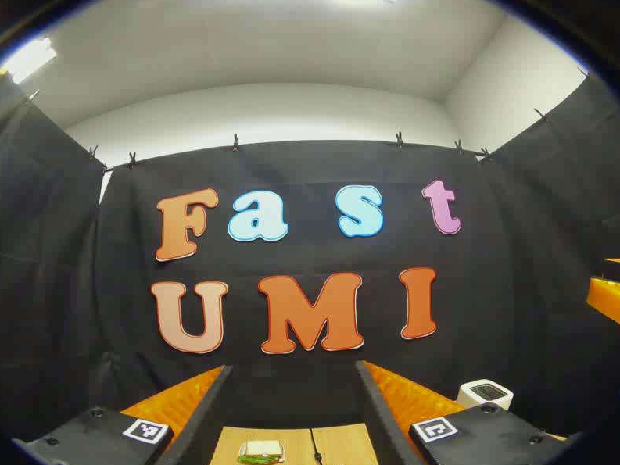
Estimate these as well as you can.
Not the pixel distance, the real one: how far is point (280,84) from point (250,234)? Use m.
2.584 meters.
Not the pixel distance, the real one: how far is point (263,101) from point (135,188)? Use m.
2.021 meters.
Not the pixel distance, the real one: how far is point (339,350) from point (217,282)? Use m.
0.528 meters.
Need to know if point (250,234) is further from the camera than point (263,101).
No.
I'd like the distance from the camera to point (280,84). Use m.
2.516 meters.
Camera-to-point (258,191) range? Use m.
1.067 meters.
